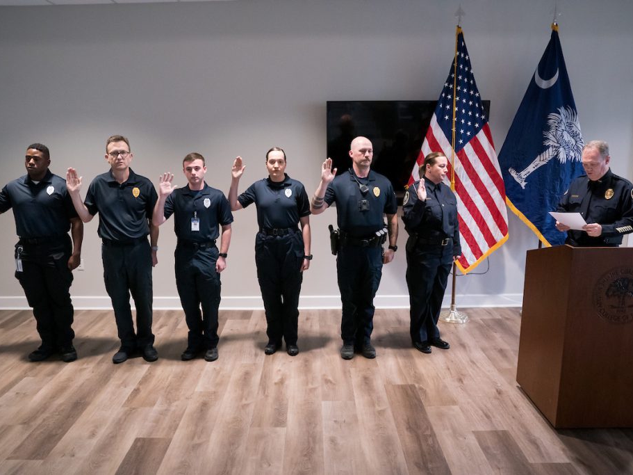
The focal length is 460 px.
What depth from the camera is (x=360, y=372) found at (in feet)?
10.6

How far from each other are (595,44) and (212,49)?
353 centimetres

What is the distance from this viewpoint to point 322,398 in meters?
2.88

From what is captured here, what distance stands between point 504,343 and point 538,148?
1.76 m

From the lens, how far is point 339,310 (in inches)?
180

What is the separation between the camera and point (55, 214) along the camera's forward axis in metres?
3.20

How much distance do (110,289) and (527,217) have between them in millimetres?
3577

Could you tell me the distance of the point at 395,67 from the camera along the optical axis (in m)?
4.24

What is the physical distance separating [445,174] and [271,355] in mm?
1895

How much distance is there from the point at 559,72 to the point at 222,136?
3070mm

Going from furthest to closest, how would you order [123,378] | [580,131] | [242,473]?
[580,131]
[123,378]
[242,473]

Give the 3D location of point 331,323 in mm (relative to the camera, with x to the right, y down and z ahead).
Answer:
(133, 794, 4198)

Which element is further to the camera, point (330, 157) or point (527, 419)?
point (330, 157)

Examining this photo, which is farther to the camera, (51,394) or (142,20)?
(142,20)

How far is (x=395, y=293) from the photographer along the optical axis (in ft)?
15.2

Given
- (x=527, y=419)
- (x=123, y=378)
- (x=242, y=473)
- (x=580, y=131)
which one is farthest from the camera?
(x=580, y=131)

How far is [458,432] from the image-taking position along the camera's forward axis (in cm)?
252

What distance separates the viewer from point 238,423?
8.52 ft

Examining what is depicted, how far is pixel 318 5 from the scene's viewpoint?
415 centimetres

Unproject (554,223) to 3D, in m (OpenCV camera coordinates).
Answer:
(2.16, -0.13, 4.18)

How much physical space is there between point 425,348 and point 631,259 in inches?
63.3

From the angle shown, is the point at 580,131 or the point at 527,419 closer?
the point at 527,419

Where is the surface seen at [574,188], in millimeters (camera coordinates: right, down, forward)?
(1848, -349, 3301)
